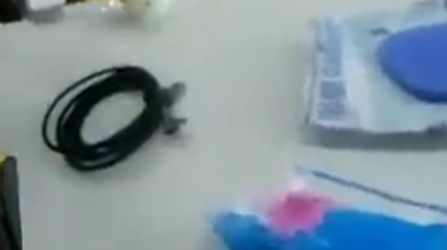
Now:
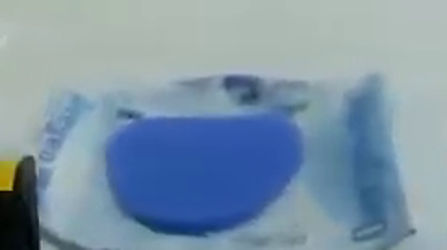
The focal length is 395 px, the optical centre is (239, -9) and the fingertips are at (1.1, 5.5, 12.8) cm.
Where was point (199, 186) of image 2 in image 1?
out of view
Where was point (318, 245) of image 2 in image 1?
out of view
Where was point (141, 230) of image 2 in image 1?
[441, 107]
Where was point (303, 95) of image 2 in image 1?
out of view
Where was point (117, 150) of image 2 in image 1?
[395, 55]
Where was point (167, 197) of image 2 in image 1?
out of view
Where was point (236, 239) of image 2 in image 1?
out of view
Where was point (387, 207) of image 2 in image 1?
out of view
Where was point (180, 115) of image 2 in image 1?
[425, 25]
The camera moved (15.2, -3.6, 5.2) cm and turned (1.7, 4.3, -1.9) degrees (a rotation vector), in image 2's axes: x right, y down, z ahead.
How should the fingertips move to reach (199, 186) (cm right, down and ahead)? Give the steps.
In image 1: out of view, so can't triangulate
Depth ≈ 17.4 cm
Right of the camera ≈ -2.0 cm
Down from the camera ≈ 9.5 cm
Offset = (right, down, depth) - fingertips = (-2.0, 9.5, 17.4) - (1.1, 5.5, 12.8) = (-3.1, 4.0, 4.6) cm
Between the fingers? no
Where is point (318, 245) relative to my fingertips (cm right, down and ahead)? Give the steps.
In image 1: out of view, so can't triangulate
Depth ≈ 13.3 cm
Right of the camera ≈ 3.2 cm
Down from the camera ≈ 10.3 cm
Offset = (right, down, depth) - fingertips = (3.2, 10.3, 13.3) - (1.1, 5.5, 12.8) = (2.1, 4.8, 0.5) cm
Between the fingers? no
